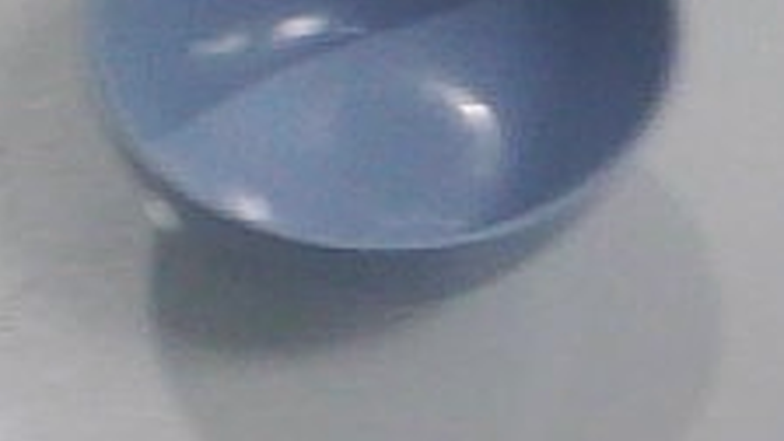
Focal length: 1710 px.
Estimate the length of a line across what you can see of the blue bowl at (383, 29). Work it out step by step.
Actual span ≈ 13.1 cm
Edges: (92, 31), (673, 31)
Apparent span = 673 - 92 = 581 px
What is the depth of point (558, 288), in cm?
41.3
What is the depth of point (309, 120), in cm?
43.7
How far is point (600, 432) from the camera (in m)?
0.392
